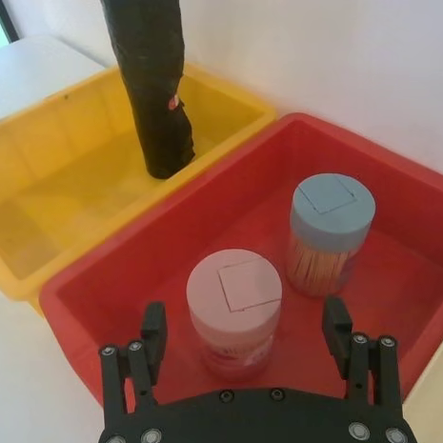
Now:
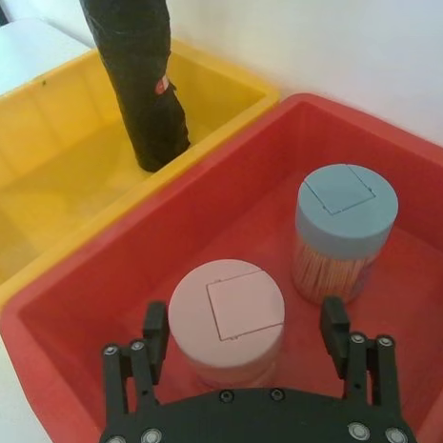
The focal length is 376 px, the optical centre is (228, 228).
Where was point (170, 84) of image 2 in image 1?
[180, 101]
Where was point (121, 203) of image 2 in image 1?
[141, 203]
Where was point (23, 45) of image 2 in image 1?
[36, 60]
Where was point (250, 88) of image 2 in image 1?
[250, 106]
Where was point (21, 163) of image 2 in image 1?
[40, 168]
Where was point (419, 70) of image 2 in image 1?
[395, 97]
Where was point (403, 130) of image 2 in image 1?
[382, 147]
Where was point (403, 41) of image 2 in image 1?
[381, 72]
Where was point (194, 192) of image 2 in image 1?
[203, 196]
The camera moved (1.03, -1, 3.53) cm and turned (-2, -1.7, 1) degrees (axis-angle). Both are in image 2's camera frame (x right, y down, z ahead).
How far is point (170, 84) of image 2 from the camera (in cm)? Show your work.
Match in image 1: (180, 101)
Lens distortion: small
Corrected for the turn = (180, 101) rotated by (2, 1.7, -1) degrees = (188, 87)
Shift in x = 188 - 170 = 18 px
Pixels from centre = 188 - 228 = -40 px
Depth = (focal length × move right - pixels from centre × move ahead) / shift = (376 × 1.03 - (-40) × 3.53) / 18 = (387.28 - (-141.2)) / 18 = 528.48 / 18 = 29.4 cm
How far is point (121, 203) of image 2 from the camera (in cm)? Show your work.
Match in image 1: (141, 203)
Lens distortion: small
Corrected for the turn = (141, 203) rotated by (2, 1.7, -1) degrees = (152, 191)
Shift in x = 152 - 121 = 31 px
Pixels from centre = 152 - 228 = -76 px
Depth = (focal length × move right - pixels from centre × move ahead) / shift = (376 × 1.03 - (-76) × 3.53) / 31 = (387.28 - (-268.28)) / 31 = 655.56 / 31 = 21.1 cm
